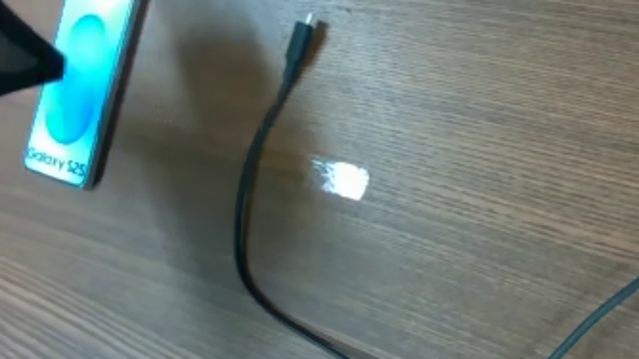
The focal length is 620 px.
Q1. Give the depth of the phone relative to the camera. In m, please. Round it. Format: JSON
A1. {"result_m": 0.46}

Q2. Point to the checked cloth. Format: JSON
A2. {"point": null}

